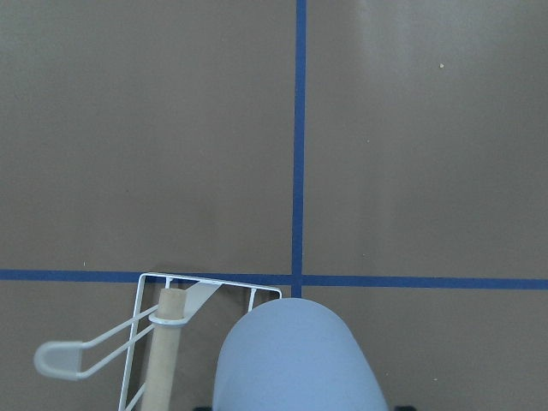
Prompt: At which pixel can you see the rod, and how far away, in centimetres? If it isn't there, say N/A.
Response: (166,342), 20.1 centimeters

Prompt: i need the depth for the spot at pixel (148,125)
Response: From the lens, the spot at pixel (148,125) is about 38.9 centimeters away.

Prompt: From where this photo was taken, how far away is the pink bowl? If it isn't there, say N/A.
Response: N/A

